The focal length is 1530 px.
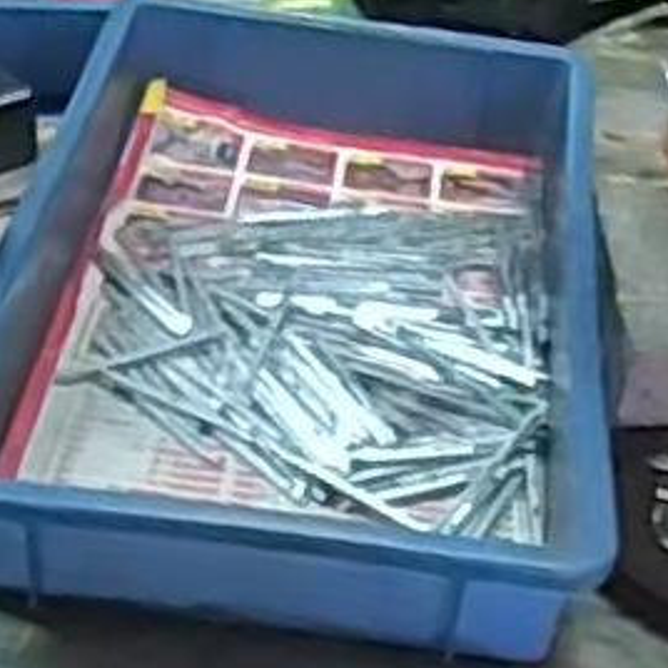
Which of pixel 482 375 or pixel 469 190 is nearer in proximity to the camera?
pixel 482 375

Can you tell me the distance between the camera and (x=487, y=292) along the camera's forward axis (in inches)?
33.10

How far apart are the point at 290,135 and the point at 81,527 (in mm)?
416

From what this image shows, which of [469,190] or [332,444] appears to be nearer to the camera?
[332,444]

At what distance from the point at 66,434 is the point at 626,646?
0.279 meters

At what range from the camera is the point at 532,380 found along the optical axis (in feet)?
2.550

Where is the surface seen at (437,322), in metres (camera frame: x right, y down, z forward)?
(0.055, -0.006, 0.810)

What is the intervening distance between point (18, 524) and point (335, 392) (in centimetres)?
19.7

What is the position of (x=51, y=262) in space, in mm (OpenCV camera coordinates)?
(-148, -37, 799)

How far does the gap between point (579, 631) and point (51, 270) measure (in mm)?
328

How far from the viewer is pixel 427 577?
24.69 inches

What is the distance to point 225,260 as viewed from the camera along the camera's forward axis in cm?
85.2

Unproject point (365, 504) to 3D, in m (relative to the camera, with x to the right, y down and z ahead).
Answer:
(0.014, 0.079, 0.716)

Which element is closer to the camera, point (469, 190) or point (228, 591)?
point (228, 591)

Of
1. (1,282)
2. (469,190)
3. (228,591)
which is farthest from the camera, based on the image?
(469,190)

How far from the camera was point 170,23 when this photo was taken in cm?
95.3

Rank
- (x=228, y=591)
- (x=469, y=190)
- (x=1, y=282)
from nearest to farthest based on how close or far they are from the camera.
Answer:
(x=228, y=591), (x=1, y=282), (x=469, y=190)

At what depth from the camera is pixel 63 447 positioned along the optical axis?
0.732 metres

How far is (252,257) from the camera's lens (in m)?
0.855

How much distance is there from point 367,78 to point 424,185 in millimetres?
90

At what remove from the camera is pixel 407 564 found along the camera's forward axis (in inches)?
24.60

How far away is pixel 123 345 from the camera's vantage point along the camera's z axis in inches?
31.19

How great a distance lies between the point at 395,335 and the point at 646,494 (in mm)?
152
